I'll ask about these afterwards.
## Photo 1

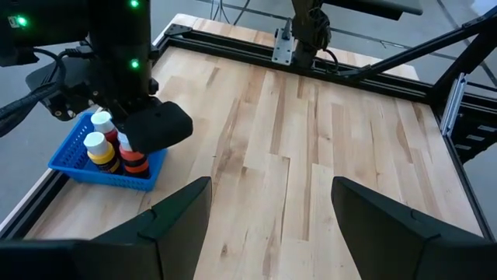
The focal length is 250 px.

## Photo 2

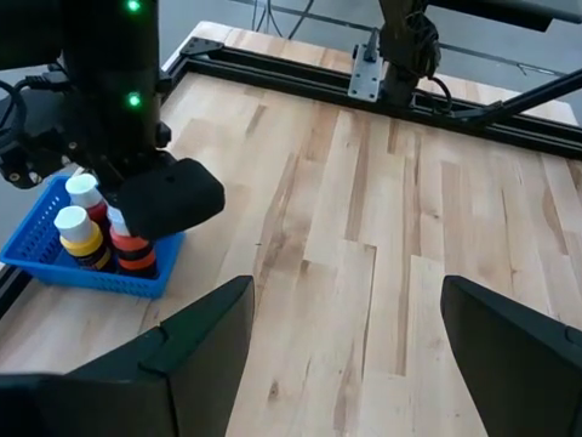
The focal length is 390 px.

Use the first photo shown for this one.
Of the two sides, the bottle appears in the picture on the left.
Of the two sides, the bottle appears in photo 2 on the left.
